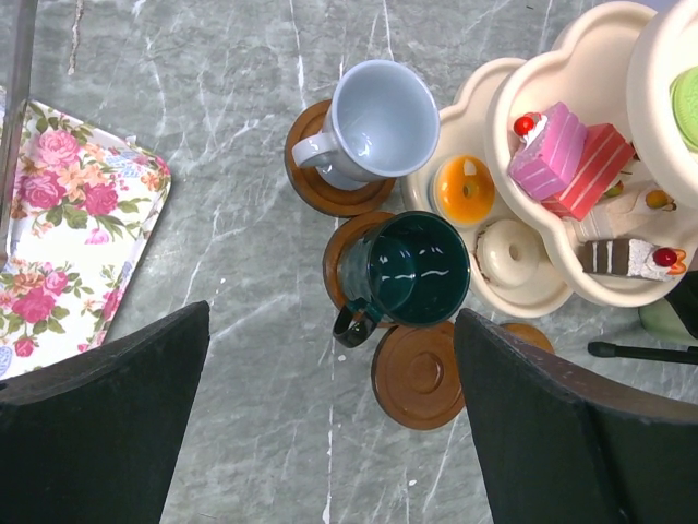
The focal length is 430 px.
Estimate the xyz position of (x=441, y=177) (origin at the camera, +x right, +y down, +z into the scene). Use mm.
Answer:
(88, -82, 403)

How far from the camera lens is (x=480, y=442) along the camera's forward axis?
118 millimetres

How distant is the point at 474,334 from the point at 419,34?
16.43 inches

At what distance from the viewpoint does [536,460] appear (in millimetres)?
83

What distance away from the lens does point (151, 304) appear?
342 millimetres

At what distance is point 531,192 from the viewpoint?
11.76 inches

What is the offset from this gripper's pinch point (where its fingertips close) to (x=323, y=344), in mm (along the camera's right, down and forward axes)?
(-16, 55, 239)

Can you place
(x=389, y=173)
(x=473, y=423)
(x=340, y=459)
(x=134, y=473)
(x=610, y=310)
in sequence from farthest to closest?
(x=610, y=310) → (x=340, y=459) → (x=389, y=173) → (x=473, y=423) → (x=134, y=473)

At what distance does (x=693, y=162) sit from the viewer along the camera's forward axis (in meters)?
0.21

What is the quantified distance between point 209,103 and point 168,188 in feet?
0.29

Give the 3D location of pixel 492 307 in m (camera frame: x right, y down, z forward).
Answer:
(0.150, 0.044, 0.440)

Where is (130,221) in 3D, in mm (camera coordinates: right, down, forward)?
(-173, -35, 338)

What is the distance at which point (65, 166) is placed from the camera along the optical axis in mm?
326

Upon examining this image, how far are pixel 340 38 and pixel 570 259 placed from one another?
29.4cm

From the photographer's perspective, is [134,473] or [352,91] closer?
[134,473]

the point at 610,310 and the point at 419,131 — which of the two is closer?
the point at 419,131

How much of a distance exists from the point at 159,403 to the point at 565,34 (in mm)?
363

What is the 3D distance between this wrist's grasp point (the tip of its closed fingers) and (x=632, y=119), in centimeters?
19.5

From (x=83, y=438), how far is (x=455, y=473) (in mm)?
419

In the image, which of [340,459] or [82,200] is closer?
[82,200]

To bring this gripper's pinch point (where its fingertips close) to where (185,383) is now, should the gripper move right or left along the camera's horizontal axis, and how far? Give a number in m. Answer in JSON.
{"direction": "left", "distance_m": 0.043}

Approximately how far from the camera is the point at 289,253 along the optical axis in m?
0.38

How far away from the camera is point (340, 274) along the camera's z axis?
381mm

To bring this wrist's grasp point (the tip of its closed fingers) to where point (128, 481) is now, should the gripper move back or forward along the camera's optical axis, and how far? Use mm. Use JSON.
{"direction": "back", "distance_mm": 53}

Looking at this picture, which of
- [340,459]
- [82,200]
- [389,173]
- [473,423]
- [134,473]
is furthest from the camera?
[340,459]

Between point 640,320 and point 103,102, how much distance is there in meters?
0.63

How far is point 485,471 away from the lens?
0.11m
